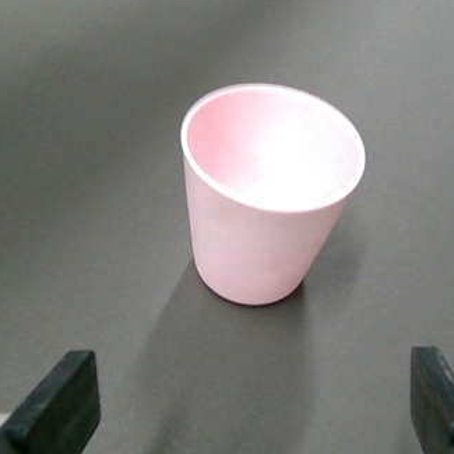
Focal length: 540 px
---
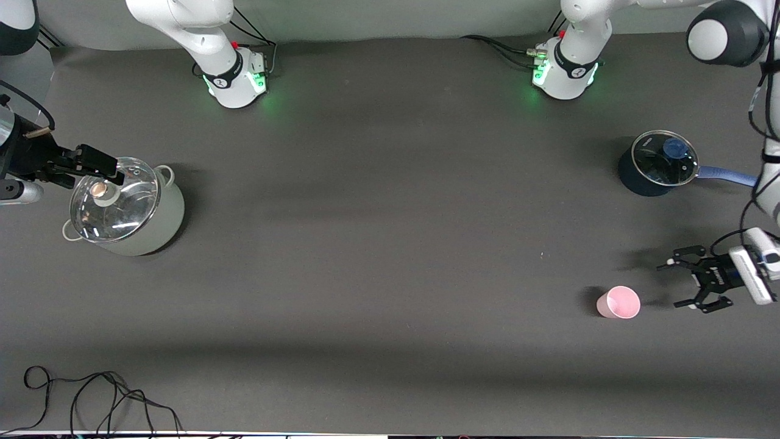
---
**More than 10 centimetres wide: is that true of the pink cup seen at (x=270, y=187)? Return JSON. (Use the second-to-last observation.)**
{"answer": false}

